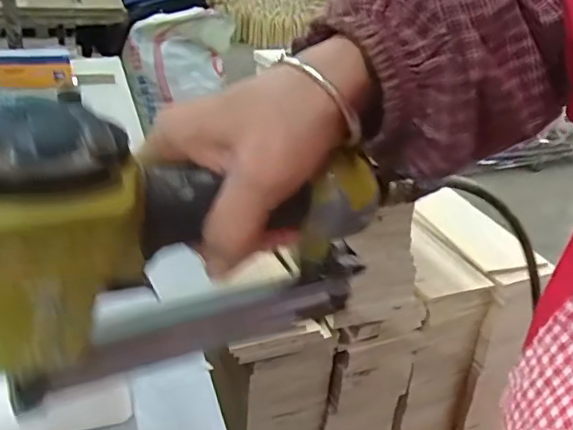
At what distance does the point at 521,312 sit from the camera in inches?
28.17

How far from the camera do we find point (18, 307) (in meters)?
0.20

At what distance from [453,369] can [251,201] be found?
600mm

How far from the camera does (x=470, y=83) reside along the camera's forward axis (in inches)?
10.55

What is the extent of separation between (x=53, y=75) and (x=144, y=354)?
33.94 inches

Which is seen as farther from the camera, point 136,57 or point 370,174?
point 136,57

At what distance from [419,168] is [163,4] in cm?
236.2

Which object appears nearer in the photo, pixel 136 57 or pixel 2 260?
pixel 2 260

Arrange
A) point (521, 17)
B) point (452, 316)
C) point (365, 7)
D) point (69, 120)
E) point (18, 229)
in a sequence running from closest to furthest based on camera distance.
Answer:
point (18, 229) → point (69, 120) → point (365, 7) → point (521, 17) → point (452, 316)

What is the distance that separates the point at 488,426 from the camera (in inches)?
31.30

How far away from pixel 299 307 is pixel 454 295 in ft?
1.32

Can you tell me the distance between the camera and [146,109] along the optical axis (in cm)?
211.3

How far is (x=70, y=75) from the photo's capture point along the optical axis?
3.395ft

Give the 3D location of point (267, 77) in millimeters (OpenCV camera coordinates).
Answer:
(-8, -59, 243)

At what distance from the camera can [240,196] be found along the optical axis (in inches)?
8.94

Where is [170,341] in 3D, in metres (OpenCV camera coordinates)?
(-0.062, 0.068, 0.304)

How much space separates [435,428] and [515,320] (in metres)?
0.20

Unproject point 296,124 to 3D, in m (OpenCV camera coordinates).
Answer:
(0.004, -0.038, 0.235)

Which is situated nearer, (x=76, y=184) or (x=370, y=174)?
(x=76, y=184)

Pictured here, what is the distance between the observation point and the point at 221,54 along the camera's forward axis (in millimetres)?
2240

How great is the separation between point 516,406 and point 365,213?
5.41 inches

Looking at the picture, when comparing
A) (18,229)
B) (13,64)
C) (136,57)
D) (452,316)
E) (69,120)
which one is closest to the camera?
(18,229)

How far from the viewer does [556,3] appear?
0.947ft
